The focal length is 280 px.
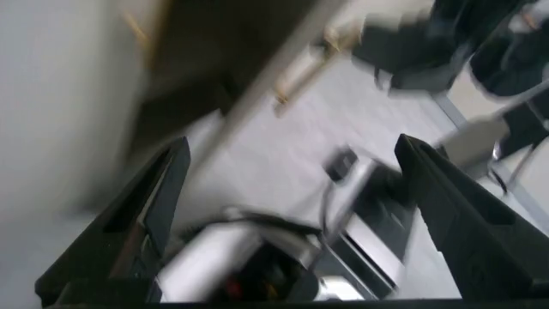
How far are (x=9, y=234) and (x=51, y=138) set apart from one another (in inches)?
10.89

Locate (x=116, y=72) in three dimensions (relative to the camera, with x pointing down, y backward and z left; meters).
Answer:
(-0.090, -0.294, 0.167)

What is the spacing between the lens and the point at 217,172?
87.8 cm

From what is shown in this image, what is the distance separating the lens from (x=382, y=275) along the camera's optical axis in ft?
1.457

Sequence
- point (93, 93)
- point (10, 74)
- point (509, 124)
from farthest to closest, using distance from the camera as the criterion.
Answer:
point (509, 124) > point (93, 93) > point (10, 74)

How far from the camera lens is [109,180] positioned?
1.934 feet

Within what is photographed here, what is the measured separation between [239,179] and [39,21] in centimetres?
75.3

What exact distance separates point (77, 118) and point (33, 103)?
68mm

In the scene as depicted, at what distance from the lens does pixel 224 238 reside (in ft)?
1.801

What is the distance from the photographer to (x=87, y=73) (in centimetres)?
26.3

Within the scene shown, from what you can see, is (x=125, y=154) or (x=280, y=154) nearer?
(x=125, y=154)

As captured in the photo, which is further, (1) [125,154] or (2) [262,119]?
(2) [262,119]

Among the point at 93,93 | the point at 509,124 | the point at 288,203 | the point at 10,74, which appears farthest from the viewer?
the point at 288,203

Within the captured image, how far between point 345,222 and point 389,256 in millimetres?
98

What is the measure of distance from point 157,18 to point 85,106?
0.450 ft

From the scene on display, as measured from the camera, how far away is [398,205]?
533mm

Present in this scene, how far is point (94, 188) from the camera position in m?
0.564

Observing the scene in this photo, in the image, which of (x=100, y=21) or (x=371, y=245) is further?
(x=371, y=245)

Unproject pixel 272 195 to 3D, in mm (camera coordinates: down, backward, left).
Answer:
(133, -980, 4)

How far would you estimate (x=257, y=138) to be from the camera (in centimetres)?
103.1

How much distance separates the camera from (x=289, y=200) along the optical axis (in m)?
1.024

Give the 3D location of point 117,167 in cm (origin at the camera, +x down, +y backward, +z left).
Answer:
(2.1, -56.0, 31.5)

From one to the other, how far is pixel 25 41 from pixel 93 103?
12.7 cm
